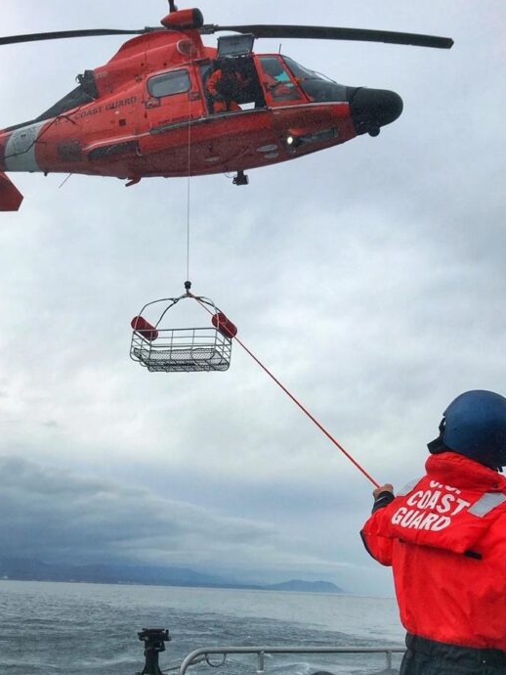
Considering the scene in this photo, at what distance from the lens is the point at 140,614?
39092 millimetres

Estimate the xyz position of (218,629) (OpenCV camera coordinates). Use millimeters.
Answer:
(-1197, 10021, 27113)

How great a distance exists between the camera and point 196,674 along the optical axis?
15.3 m

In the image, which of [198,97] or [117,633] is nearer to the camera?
[198,97]

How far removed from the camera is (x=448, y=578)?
236 cm

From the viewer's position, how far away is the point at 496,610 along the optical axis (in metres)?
2.25

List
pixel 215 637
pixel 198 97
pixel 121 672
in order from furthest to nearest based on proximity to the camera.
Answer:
pixel 215 637 → pixel 121 672 → pixel 198 97

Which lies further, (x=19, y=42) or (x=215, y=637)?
(x=215, y=637)

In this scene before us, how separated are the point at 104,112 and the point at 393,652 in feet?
25.6

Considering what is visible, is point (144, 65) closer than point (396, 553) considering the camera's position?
No

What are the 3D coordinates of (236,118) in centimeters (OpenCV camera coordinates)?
(-19, -256, 939)

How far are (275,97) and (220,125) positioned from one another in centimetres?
75

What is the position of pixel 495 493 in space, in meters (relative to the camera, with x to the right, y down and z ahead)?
(0.73, 0.47, 2.44)

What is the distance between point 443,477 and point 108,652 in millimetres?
18956

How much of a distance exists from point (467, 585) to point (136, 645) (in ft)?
66.5

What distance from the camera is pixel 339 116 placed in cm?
955

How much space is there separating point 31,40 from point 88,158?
5.18ft

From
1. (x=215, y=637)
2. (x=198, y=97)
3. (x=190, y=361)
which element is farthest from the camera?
(x=215, y=637)

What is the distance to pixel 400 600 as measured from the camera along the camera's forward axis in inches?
98.5

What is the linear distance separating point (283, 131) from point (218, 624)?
2526 cm

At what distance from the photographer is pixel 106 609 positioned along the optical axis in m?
46.2

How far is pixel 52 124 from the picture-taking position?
10736 mm

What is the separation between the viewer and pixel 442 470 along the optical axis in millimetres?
2554
